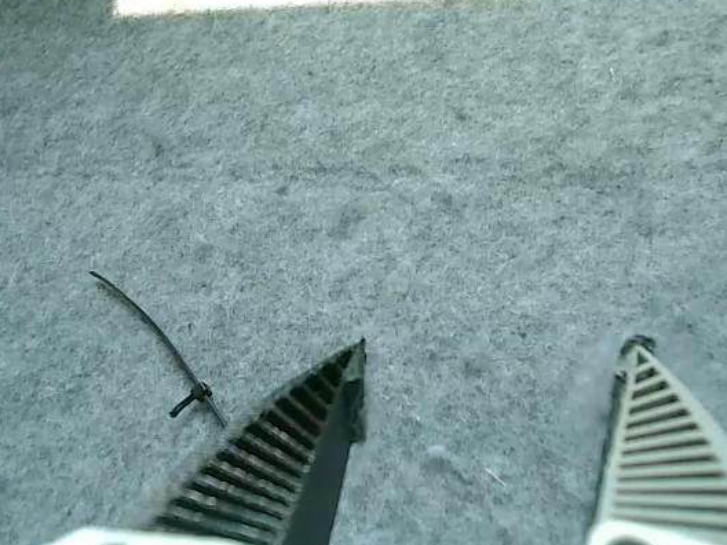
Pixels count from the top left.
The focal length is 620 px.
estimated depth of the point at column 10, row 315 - 24.8 centimetres.
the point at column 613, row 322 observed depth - 16.6 centimetres.
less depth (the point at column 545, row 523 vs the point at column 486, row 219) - The point at column 545, row 523.
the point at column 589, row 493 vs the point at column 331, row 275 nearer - The point at column 589, row 493.
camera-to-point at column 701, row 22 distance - 19.8 centimetres.
